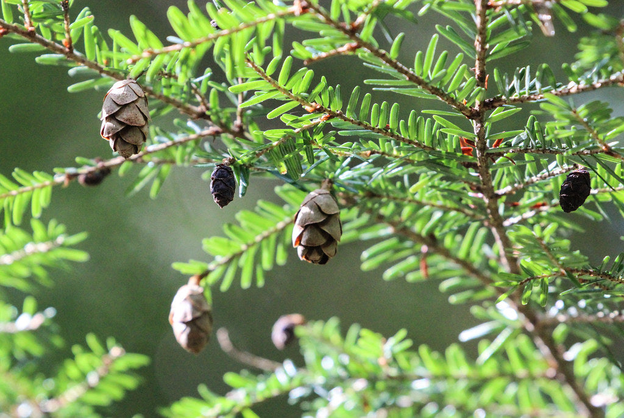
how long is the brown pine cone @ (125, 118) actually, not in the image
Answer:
2 cm
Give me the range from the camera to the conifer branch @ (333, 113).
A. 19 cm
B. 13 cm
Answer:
A
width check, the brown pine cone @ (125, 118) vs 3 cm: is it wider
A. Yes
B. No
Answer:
B
